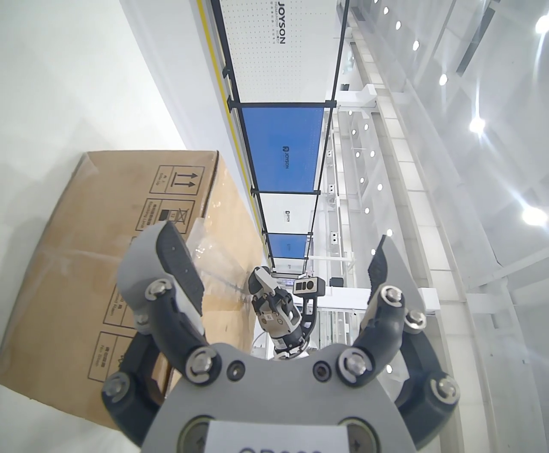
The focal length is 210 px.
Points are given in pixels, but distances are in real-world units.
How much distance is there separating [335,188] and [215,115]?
17.625 feet

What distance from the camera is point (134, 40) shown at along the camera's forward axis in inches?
10.68

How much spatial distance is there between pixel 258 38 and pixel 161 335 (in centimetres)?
236.4

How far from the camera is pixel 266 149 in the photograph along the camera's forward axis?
274.5 cm

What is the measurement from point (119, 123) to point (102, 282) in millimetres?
224

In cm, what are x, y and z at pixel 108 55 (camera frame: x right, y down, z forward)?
(-21.6, -21.5, 23.6)

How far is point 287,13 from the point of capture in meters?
1.55

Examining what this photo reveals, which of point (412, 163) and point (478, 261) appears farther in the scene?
point (412, 163)

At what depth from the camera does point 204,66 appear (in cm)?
164.6

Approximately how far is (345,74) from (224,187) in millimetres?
8118

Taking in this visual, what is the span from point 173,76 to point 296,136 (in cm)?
154.5

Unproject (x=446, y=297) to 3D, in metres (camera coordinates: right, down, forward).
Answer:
(3.500, 1.504, 4.149)

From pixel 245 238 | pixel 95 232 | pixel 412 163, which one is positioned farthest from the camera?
pixel 412 163

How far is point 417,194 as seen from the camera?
5.02 metres

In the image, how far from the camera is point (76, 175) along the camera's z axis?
0.21 m

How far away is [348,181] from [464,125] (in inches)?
133.47

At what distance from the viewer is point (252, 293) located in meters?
0.36

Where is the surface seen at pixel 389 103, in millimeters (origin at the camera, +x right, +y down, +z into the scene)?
(3262, -3696, 5975)

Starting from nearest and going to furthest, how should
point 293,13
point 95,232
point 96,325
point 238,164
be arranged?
point 96,325 → point 95,232 → point 293,13 → point 238,164

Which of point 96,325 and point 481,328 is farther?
point 481,328

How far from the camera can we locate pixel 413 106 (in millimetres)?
5403

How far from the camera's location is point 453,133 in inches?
174.26

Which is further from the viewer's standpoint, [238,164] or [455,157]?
[455,157]
